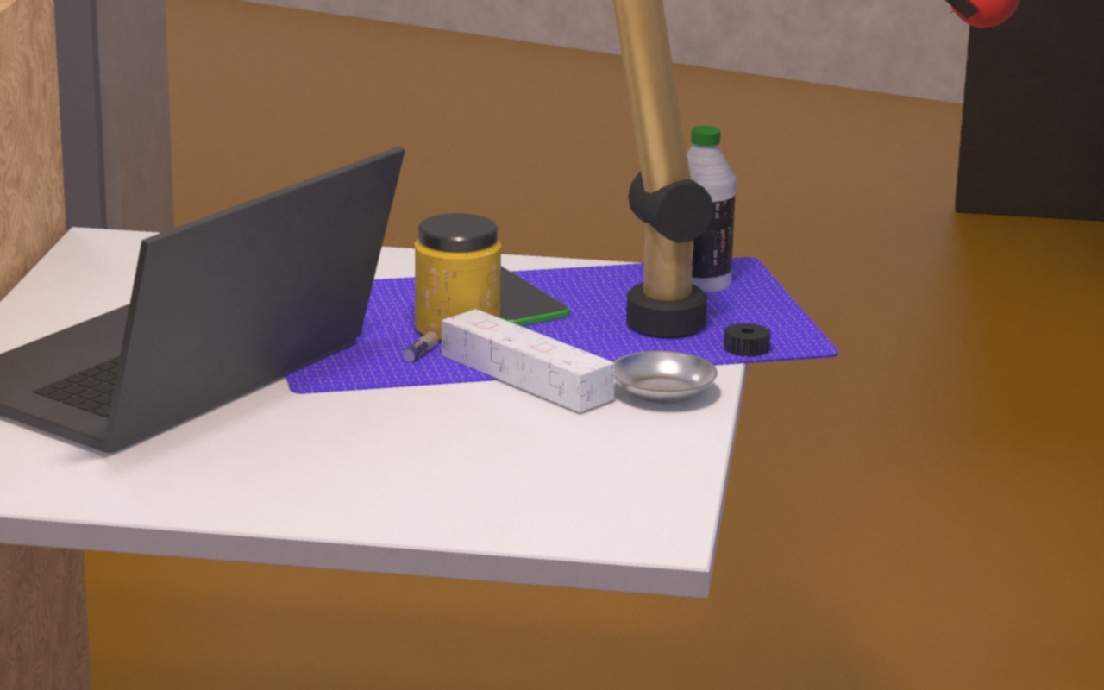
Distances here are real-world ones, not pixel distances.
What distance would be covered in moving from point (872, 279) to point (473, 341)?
7.715 feet

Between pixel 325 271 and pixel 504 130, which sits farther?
pixel 504 130

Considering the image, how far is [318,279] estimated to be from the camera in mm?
2359

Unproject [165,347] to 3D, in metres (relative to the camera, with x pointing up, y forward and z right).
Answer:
(-0.002, 2.209, -0.335)

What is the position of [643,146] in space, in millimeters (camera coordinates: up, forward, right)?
(191, 2445, 88)

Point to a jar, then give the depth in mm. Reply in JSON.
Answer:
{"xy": [455, 269], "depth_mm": 2446}

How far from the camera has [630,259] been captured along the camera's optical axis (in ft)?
15.55

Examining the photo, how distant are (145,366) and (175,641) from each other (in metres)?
1.20

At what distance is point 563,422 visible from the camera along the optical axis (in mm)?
2314

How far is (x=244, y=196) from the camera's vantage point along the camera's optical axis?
504.0 cm

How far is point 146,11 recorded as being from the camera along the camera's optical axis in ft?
12.82

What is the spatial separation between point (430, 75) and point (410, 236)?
3.690 feet

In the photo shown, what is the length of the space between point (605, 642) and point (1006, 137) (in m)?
1.96

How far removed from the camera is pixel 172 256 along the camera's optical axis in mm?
2151

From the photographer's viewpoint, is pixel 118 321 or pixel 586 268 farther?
pixel 586 268

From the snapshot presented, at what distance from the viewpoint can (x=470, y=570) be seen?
2.07m

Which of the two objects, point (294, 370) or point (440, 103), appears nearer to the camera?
point (294, 370)

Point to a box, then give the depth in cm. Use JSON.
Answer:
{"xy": [528, 360], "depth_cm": 236.0}

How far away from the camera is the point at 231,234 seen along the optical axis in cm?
220.6
